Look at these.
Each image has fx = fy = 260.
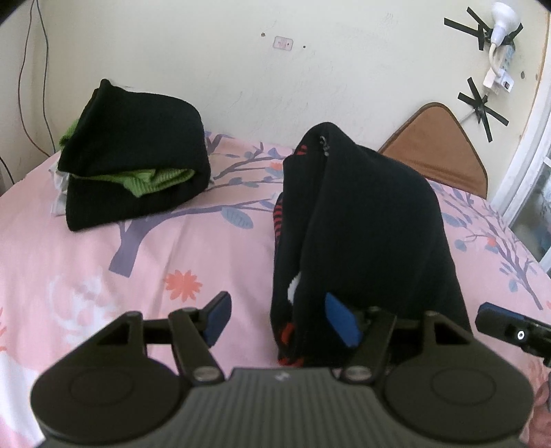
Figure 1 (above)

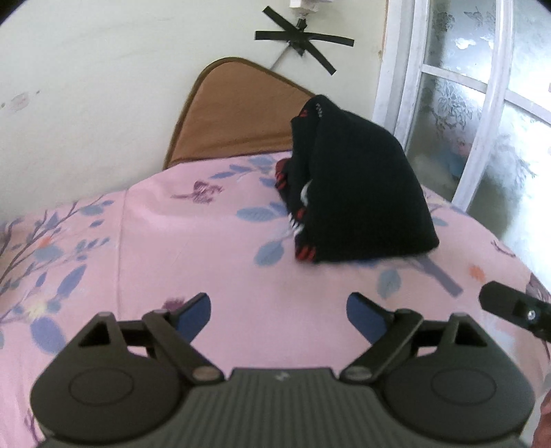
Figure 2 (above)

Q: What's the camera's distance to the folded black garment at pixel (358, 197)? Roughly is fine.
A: About 27 centimetres.
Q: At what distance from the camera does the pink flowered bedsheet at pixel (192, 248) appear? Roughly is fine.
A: Close to 27 centimetres.
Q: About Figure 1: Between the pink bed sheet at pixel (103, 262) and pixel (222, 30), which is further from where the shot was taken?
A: Pixel (222, 30) is further.
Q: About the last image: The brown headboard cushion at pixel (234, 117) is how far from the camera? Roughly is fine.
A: About 42 centimetres from the camera.
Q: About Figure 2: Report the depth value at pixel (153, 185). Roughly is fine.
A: Pixel (153, 185) sits about 38 centimetres away.
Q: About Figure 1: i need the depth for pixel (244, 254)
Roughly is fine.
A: Its depth is about 24 centimetres.
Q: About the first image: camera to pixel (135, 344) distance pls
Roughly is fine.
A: Estimated at 7 centimetres.
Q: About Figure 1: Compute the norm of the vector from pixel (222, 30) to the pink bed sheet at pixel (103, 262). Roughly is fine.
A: Looks like 43 centimetres.
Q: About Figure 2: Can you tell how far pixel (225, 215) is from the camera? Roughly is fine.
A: 32 centimetres from the camera.
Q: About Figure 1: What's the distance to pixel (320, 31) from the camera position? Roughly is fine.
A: I'd say 36 centimetres.
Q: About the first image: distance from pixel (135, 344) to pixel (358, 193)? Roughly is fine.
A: That's roughly 16 centimetres.
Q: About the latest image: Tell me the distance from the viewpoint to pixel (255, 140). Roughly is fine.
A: The camera is 46 centimetres from pixel (255, 140).
